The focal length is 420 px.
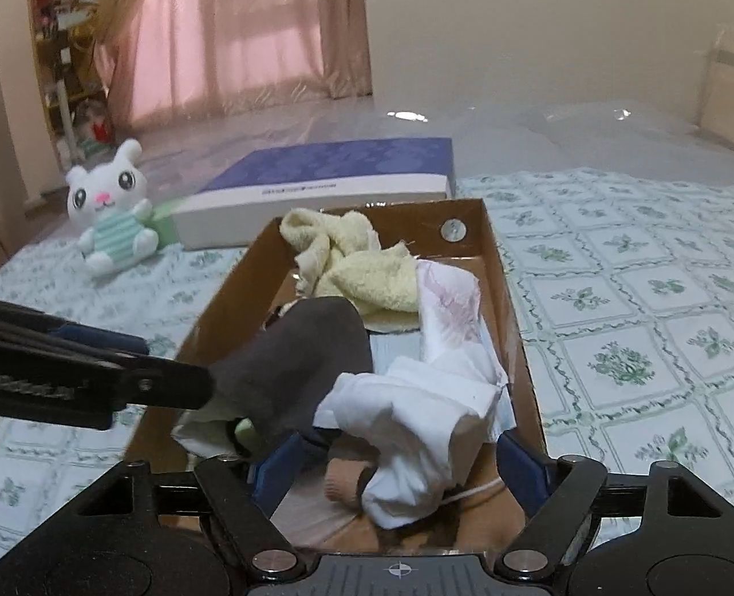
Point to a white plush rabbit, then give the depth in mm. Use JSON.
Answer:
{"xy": [111, 209], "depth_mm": 503}

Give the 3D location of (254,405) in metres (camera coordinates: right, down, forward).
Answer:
(-0.060, 0.056, 0.219)

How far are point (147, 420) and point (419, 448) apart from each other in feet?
0.509

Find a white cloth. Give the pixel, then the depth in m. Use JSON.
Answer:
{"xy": [418, 426], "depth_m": 0.176}

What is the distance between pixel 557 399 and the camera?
0.266 m

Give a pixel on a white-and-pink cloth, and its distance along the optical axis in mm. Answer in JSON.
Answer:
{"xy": [452, 306], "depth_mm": 303}

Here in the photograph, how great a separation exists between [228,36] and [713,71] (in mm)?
2062

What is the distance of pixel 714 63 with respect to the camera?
993 mm

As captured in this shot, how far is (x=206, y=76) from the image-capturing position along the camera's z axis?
1806 mm

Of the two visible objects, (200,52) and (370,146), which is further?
(200,52)

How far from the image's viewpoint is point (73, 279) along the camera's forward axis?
0.544 m

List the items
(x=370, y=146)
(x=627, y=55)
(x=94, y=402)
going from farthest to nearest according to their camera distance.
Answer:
1. (x=627, y=55)
2. (x=370, y=146)
3. (x=94, y=402)

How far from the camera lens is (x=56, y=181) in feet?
4.648

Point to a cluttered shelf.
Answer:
[60, 14]

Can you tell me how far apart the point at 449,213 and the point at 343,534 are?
311 mm

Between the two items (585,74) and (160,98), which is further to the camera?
(160,98)

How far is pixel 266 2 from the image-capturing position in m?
1.639

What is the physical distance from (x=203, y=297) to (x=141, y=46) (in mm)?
2069

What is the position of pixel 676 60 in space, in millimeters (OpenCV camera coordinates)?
(1059, -882, 1049)

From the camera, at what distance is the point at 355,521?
0.211 metres

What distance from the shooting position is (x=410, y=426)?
0.584ft
